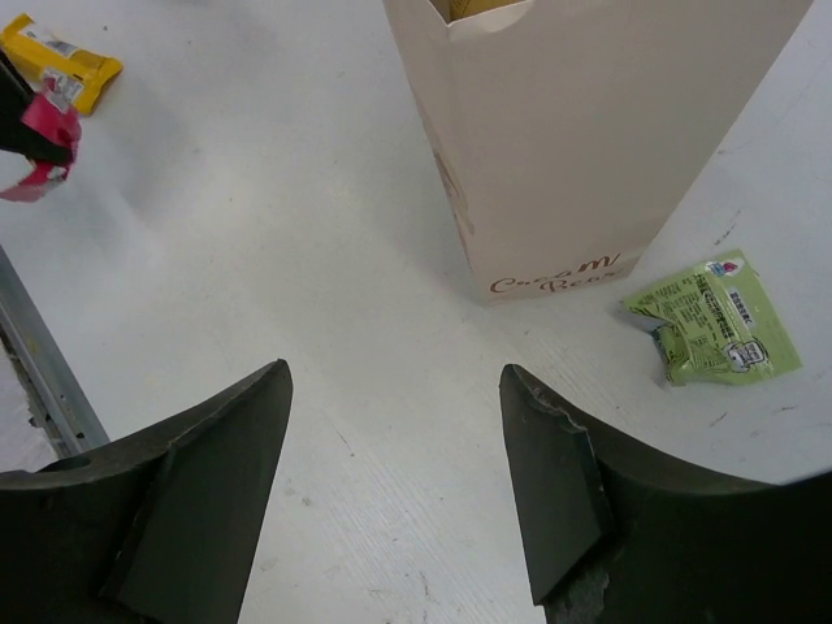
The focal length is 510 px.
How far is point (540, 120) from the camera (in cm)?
17.8
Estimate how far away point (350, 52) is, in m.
0.468
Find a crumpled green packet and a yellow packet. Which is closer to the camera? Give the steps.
Crumpled green packet: at (713, 319), depth ≈ 35.5 cm
Yellow packet: at (52, 59), depth ≈ 50.2 cm
Comparison: 35.5 < 50.2
Closer: crumpled green packet
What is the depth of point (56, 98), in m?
0.333
